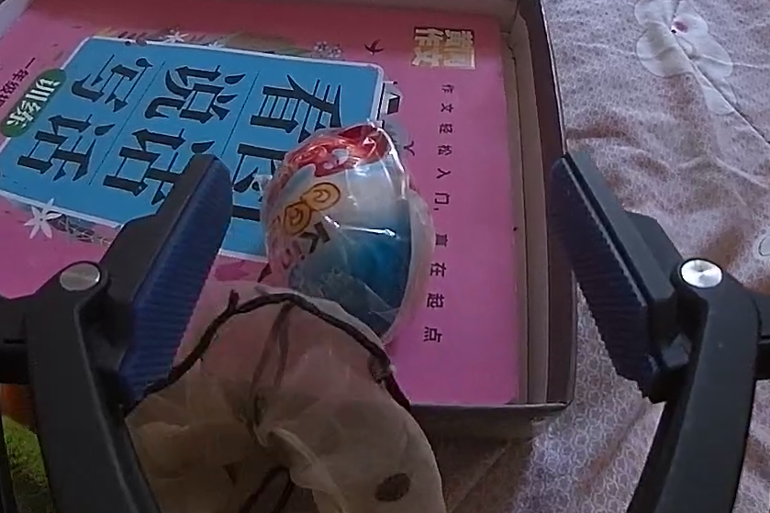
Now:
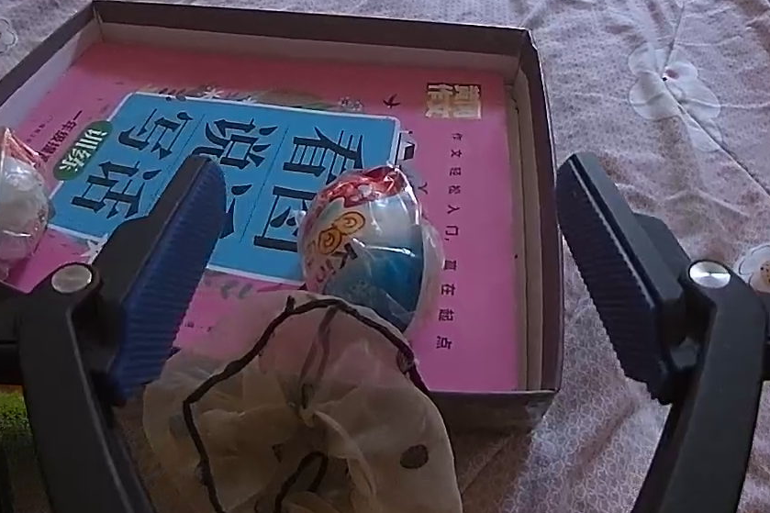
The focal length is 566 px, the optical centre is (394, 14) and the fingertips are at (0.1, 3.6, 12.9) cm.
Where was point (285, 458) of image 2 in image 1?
[242, 478]
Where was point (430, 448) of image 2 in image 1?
[412, 474]
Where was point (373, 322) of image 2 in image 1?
[339, 321]
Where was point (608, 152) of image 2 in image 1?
[615, 111]
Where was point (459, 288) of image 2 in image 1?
[450, 268]
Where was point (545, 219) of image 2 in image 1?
[551, 190]
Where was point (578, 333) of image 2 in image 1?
[586, 323]
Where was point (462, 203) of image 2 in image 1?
[453, 165]
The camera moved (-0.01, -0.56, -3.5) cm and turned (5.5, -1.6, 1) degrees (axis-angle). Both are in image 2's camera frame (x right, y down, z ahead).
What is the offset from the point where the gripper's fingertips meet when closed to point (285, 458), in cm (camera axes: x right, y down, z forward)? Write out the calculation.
In image 1: (242, 478)
Lens distortion: too large to triangulate
Depth by eye ≈ 11.7 cm
Right of the camera ≈ -3.0 cm
Down from the camera ≈ 12.2 cm
Offset = (right, down, depth) - fingertips = (-3.0, 12.2, 11.7) - (0.1, 3.6, 12.9) = (-3.1, 8.6, -1.2) cm
Between the fingers? no
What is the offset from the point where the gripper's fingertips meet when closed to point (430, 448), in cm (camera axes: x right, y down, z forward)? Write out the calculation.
In image 1: (412, 474)
Lens distortion: too large to triangulate
Depth by eye ≈ 11.3 cm
Right of the camera ≈ 0.9 cm
Down from the camera ≈ 11.1 cm
Offset = (right, down, depth) - fingertips = (0.9, 11.1, 11.3) - (0.1, 3.6, 12.9) = (0.8, 7.5, -1.6) cm
Between the fingers? no
